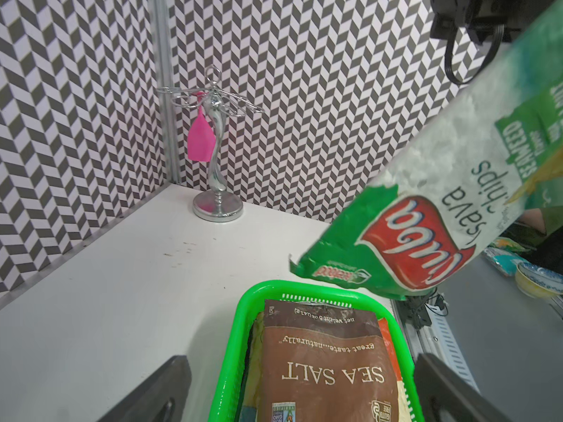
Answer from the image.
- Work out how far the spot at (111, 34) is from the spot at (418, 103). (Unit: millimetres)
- approximately 733 millimetres
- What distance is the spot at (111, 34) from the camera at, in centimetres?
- approximately 52.8 centimetres
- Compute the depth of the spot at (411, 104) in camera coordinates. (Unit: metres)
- approximately 0.646 metres
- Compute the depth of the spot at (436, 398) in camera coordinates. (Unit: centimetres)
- approximately 7.2 centimetres
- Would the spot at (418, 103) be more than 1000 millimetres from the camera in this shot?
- no
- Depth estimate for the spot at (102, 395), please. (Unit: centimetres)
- approximately 31.7 centimetres
